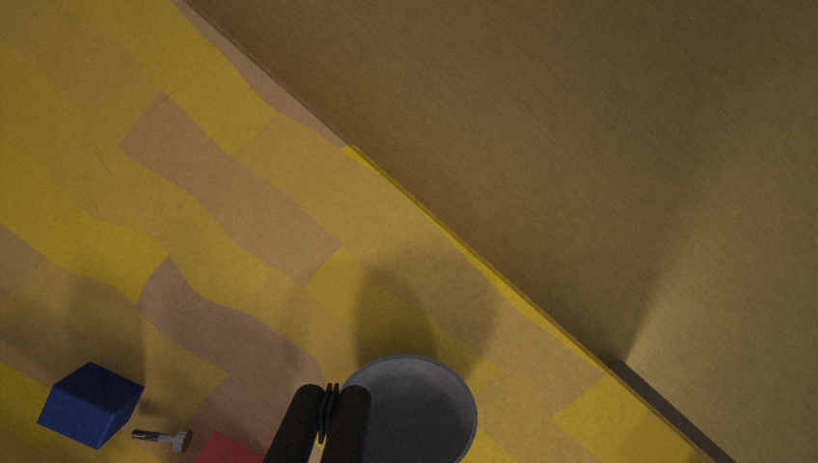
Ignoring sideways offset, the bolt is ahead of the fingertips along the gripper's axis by 3.8 inches.
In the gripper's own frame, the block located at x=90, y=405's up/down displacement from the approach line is 2.2 inches down.
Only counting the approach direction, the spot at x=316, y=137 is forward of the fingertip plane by 4.3 inches.
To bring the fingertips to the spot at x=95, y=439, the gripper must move 6.5 inches left, 3.1 inches down and 2.9 inches forward.
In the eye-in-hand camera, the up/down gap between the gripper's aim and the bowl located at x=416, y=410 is 3.2 inches down.
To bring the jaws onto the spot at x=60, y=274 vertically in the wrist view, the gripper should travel 0.7 inches up.
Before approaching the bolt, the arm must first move 5.4 inches left and 3.8 inches down.
